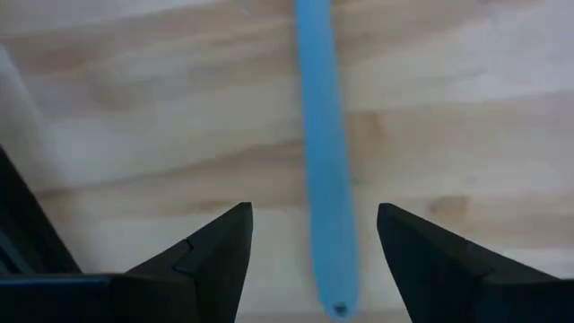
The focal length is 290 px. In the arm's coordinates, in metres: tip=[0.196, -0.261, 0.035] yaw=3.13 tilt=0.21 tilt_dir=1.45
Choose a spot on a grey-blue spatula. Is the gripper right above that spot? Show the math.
Grey-blue spatula: at (325, 161)
Going straight down, the gripper lands at: (313, 176)
Gap right in the image ~ 0.005 m
Gap up in the image ~ 0.007 m
Image right, in the arm's axes = (cos(yaw), sin(yaw)) = (cos(3.13), sin(3.13)) = (-1.000, 0.012)
Image up, in the arm's axes = (-sin(yaw), cos(yaw)) = (-0.012, -1.000)
Move = gap right * image right + gap up * image up = 0.005 * (-1.000, 0.012) + 0.007 * (-0.012, -1.000) = (-0.005, -0.007) m
New position = tip + move = (0.196, -0.261) + (-0.005, -0.007) = (0.191, -0.268) m
Distance to move = sqrt((-0.005)**2 + (-0.007)**2) = 0.009 m
Lined up (within 0.02 m)? 0.009 < 0.02, so yes
